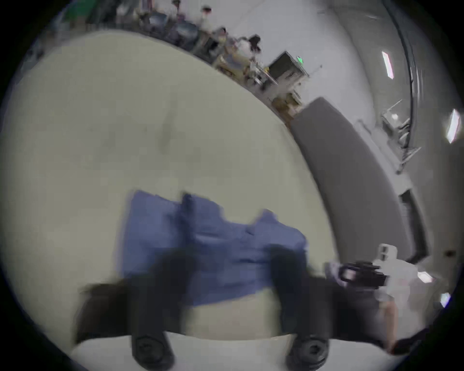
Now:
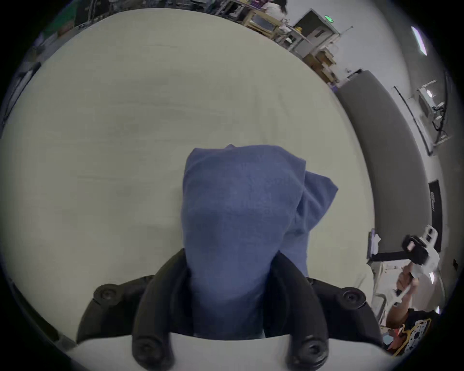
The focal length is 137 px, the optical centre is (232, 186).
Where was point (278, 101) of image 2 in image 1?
[161, 111]
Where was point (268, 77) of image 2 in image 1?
[170, 94]
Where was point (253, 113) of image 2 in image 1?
[120, 116]
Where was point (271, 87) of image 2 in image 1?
[165, 101]
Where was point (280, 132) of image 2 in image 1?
[140, 131]
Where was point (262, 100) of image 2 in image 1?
[140, 108]
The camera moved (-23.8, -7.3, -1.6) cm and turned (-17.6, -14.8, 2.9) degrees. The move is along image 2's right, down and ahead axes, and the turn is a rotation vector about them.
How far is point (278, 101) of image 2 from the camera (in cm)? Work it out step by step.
Match in image 1: (161, 111)
Lens distortion: too large to triangulate
Depth by eye ≈ 28.2 cm
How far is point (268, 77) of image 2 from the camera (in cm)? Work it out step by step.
Match in image 1: (170, 94)
Lens distortion: too large to triangulate
Depth by eye ≈ 30.5 cm
